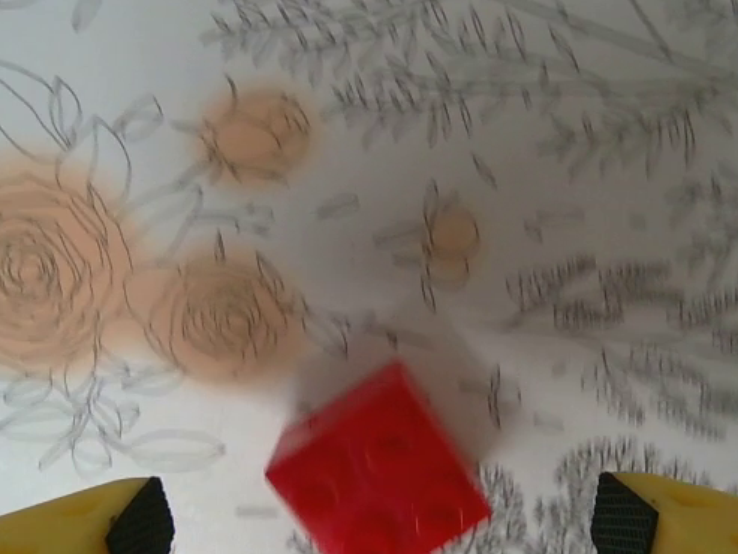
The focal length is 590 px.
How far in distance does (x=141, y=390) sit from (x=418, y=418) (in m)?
0.061

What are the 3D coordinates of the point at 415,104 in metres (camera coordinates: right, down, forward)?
(0.009, -0.035, 0.119)

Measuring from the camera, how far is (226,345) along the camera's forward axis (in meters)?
0.125

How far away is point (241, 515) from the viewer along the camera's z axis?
12.9 cm

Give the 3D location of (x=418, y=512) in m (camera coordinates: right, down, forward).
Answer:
(0.009, 0.044, 0.107)

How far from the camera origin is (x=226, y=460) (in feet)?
0.419

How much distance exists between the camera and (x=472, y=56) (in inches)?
4.64

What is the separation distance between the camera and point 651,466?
0.414 ft

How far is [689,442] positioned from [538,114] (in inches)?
3.07

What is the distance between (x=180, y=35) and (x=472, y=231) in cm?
7.2

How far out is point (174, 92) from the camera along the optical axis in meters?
0.120

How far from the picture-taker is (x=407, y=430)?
4.19 inches

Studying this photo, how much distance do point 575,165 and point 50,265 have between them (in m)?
0.112

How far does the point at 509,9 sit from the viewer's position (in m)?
0.117

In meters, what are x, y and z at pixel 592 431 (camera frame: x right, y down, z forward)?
(0.048, 0.034, 0.125)

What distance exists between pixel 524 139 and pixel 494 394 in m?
0.054

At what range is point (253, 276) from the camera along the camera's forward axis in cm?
12.3

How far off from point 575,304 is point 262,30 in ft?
0.281
